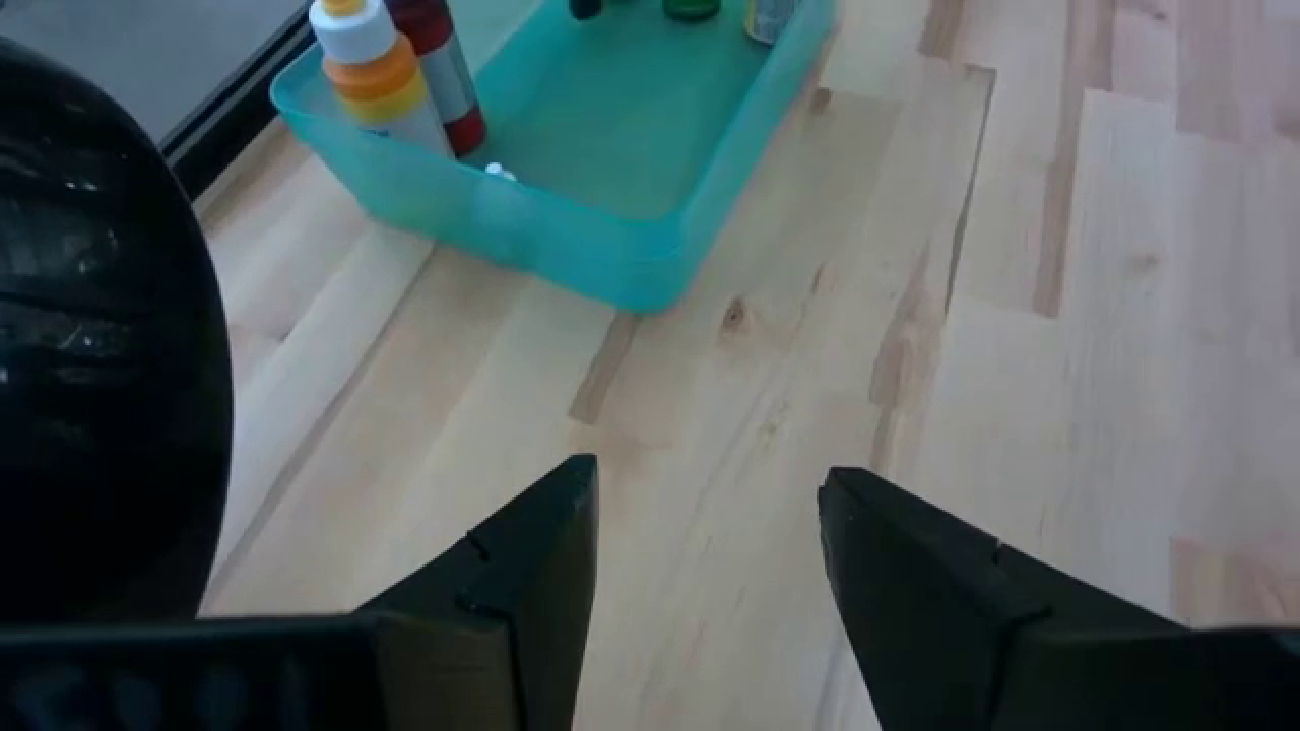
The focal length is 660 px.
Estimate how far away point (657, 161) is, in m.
0.326
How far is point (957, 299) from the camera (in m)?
0.278
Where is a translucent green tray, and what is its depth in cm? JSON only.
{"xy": [634, 100], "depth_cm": 34.9}
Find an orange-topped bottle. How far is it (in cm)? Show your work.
Pixel: (372, 63)
Edges: (336, 94), (420, 63)
Apparent size = √((420 − 336)² + (94 − 63)²) = 90 px
Actual size ≈ 3.5 cm
Depth = focal length × actual size ÷ apparent size = 660 × 3.5 ÷ 90 = 25.7 cm
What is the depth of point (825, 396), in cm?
25.8
